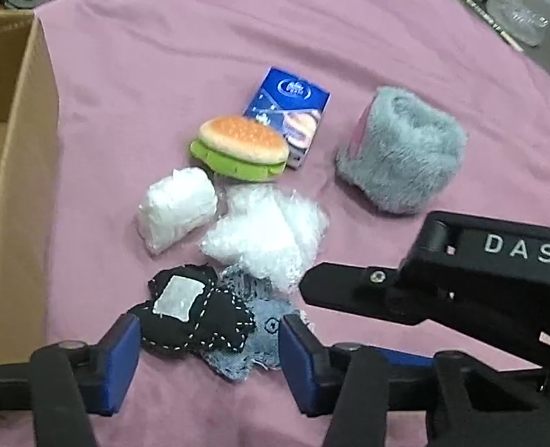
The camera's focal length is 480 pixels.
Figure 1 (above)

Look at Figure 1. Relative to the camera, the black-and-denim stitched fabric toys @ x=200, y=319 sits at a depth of twenty-three centimetres.
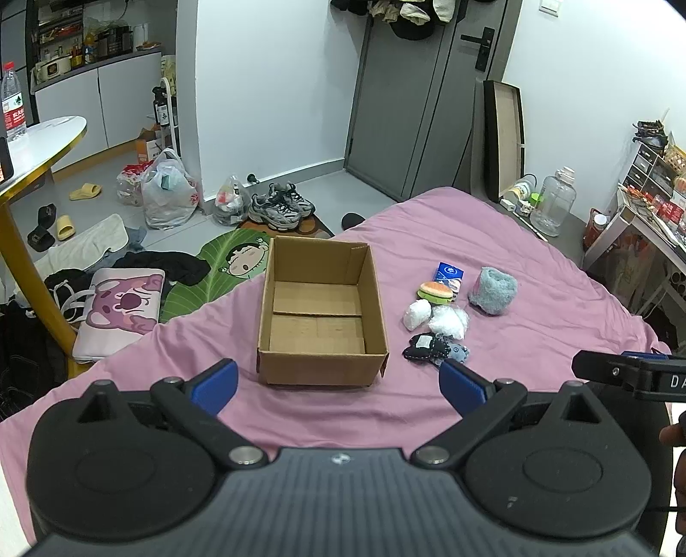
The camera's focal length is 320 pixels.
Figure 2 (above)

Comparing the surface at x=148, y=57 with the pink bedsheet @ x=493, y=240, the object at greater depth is the surface at x=148, y=57.
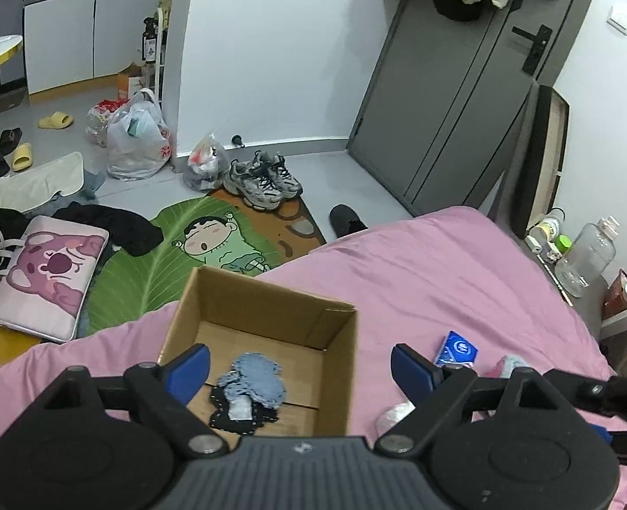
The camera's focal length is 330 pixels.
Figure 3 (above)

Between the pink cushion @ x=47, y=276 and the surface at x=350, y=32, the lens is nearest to the pink cushion @ x=47, y=276.
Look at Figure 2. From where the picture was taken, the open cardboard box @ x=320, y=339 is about forty-six centimetres away.
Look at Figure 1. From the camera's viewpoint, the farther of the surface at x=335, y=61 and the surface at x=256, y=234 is the surface at x=335, y=61.
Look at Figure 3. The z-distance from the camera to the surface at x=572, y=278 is sixty-two centimetres.
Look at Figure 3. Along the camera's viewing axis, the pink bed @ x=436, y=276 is forty-seven centimetres out.
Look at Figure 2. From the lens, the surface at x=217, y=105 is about one hundred seven centimetres away.
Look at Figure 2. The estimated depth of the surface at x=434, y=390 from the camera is forty-two centimetres.
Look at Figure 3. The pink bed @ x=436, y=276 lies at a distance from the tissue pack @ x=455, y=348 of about thirteen centimetres.
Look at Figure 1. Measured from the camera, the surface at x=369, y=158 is thirty centimetres away.
